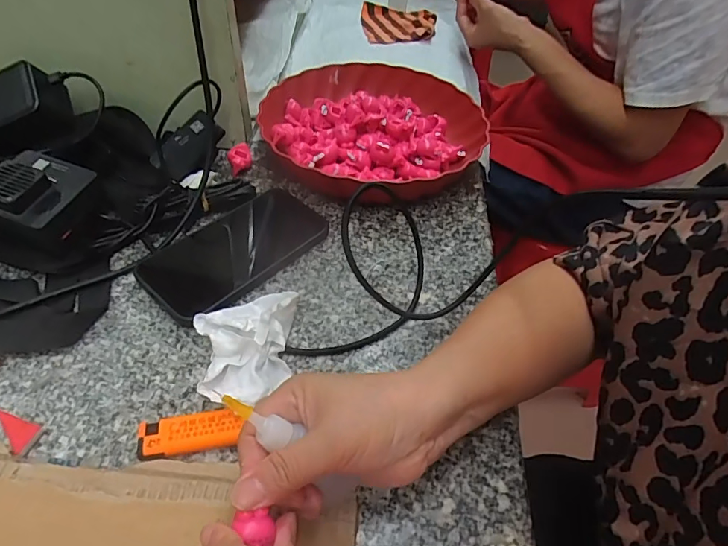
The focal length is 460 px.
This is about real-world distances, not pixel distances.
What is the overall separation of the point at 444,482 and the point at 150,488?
0.595ft

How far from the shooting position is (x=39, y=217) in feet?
1.191

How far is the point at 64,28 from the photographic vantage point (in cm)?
44.0

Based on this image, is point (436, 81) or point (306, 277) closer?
point (306, 277)

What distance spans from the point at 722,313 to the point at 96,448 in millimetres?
377

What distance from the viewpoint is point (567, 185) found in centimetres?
71.1

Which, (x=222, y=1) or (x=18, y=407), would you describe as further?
(x=222, y=1)

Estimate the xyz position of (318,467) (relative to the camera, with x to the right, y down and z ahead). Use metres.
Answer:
(-0.022, 0.094, 0.221)

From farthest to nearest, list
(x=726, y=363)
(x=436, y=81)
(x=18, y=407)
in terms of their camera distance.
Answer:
(x=436, y=81) → (x=18, y=407) → (x=726, y=363)

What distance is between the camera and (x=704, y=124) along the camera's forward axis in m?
0.645

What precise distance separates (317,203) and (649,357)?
319 mm

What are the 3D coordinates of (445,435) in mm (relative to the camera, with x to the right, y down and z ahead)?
(46, 92, 262)

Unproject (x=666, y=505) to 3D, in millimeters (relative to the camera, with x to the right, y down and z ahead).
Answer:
(159, 123, 245)

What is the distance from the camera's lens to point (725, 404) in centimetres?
23.4

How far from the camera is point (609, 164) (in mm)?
672

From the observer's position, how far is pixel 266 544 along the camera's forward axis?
0.700 ft

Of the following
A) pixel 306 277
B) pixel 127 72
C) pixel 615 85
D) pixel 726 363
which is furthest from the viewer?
pixel 615 85

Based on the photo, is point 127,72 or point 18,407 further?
point 127,72

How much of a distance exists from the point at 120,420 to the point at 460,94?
1.609ft

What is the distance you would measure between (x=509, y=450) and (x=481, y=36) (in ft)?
1.967

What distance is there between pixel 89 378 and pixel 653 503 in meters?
0.365

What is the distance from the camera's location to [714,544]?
8.40 inches

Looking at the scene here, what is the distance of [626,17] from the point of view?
57.1 cm
